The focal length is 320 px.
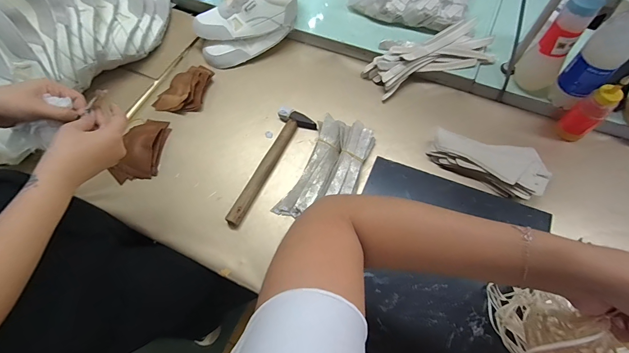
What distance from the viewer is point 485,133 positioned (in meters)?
0.637

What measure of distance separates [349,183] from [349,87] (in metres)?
0.229

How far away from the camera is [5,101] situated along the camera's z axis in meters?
0.411

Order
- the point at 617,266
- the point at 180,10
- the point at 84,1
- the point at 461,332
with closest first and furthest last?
1. the point at 617,266
2. the point at 461,332
3. the point at 84,1
4. the point at 180,10

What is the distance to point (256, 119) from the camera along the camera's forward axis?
66.5cm

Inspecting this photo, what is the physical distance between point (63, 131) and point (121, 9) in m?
0.450

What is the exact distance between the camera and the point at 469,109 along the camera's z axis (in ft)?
2.102

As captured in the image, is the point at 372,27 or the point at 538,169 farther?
the point at 372,27

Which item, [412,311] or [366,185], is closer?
[412,311]

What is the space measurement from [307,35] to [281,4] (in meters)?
0.087

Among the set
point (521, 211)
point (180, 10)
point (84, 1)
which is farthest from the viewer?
point (180, 10)

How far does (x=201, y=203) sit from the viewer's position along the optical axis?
594mm

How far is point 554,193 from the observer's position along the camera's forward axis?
53.6cm

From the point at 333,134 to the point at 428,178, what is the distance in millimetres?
191

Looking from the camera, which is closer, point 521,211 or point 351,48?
point 521,211

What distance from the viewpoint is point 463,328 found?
448 mm

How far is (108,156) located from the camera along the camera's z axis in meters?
0.403

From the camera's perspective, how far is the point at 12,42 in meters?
0.568

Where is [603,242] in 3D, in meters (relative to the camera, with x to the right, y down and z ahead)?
(0.475, 0.108, 0.505)

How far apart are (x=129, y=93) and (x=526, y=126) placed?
0.822m

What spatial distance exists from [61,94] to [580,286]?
2.037ft

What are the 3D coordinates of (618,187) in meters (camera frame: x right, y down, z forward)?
(0.538, 0.020, 0.544)

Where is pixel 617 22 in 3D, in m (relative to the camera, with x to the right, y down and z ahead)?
(0.466, -0.237, 0.474)
